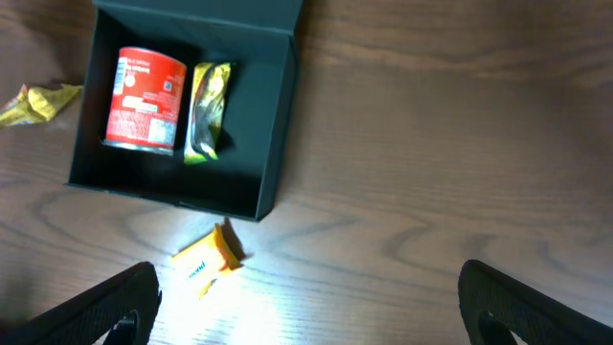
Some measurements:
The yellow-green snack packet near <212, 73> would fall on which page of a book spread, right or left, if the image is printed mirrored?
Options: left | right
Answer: right
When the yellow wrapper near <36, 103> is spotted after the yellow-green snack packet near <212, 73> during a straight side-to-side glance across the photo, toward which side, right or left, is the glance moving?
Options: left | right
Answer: left
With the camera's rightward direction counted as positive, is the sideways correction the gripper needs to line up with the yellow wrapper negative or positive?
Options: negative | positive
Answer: negative
